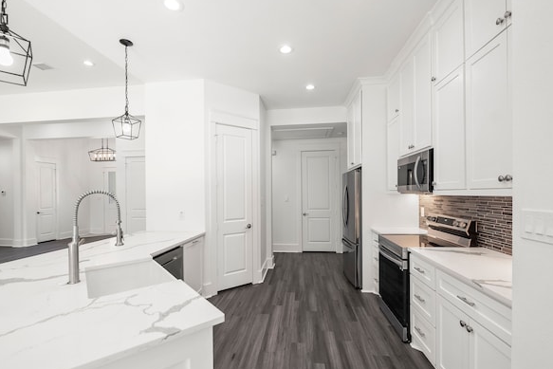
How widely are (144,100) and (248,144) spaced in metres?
1.53

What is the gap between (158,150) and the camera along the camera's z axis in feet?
10.9

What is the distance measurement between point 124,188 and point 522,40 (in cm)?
593

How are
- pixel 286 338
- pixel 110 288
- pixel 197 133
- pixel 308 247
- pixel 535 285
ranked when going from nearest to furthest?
pixel 535 285 < pixel 110 288 < pixel 286 338 < pixel 197 133 < pixel 308 247

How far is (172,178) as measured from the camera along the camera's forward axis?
331 centimetres

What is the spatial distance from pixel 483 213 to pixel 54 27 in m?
4.08

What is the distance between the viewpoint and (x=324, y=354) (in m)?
2.07

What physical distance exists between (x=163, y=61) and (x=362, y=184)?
2.84 meters

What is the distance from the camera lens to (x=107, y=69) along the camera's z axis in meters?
3.03

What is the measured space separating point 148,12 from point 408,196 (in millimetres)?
3425

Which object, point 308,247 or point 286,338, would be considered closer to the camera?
point 286,338

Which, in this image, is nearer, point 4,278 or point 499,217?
point 4,278

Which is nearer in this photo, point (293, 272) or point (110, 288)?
point (110, 288)

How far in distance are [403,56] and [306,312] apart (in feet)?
9.74

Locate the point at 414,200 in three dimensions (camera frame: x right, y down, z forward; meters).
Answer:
(1.78, 0.22, 3.32)

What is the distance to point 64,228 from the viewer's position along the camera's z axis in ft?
23.2

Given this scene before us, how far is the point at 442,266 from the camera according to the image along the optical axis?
1.66 m

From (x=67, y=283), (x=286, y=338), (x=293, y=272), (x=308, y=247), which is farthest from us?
(x=308, y=247)

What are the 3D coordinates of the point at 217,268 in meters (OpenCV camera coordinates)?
(-0.80, 1.14, 3.34)

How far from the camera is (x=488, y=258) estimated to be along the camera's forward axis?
5.89 ft

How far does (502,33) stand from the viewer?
4.76 feet

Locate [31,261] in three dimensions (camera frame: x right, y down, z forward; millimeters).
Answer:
(-1684, 530, 1659)

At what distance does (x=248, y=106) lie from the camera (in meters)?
3.71
